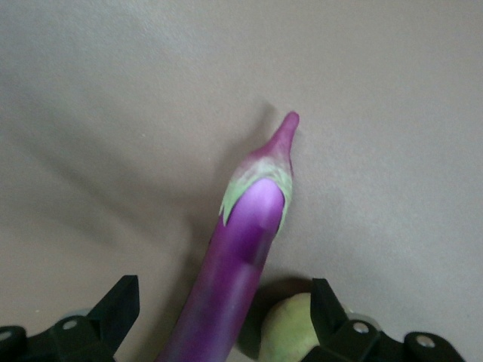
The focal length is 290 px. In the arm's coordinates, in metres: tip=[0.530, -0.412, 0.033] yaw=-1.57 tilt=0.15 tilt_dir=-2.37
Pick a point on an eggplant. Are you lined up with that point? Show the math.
Eggplant: at (235, 260)
Where the gripper would land: (225, 292)
Offset right in the picture ≈ 0.006 m
Offset up in the picture ≈ 0.019 m
Picture right, in the arm's axes = (cos(yaw), sin(yaw)) = (cos(-1.57), sin(-1.57)) = (0.001, -1.000)
Picture up, in the arm's axes = (-sin(yaw), cos(yaw)) = (1.000, 0.001)
Move = offset right × picture right + offset up × picture up = 0.006 × (0.001, -1.000) + 0.019 × (1.000, 0.001) = (0.019, -0.006) m
Goal = tip + move = (0.530, -0.412) + (0.019, -0.006) = (0.549, -0.418) m
Length of the move = √(0.019² + (-0.006)²) = 0.01992 m
Lined up (within 0.02 m)? 0.01992 < 0.02, so yes
